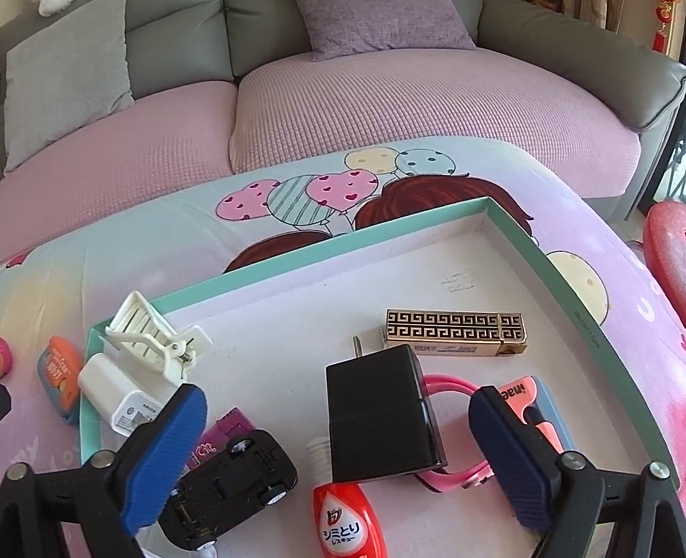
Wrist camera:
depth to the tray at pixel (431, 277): 22 cm
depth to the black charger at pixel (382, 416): 12 cm
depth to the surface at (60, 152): 49 cm
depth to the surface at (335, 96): 46 cm
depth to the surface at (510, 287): 21 cm
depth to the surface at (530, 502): 6 cm
